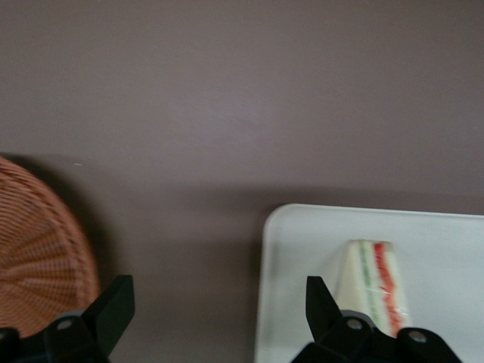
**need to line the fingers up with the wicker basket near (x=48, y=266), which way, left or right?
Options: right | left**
left

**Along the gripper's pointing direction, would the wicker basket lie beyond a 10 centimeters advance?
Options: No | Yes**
Yes

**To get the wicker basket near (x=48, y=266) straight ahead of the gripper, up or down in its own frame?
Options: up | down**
down

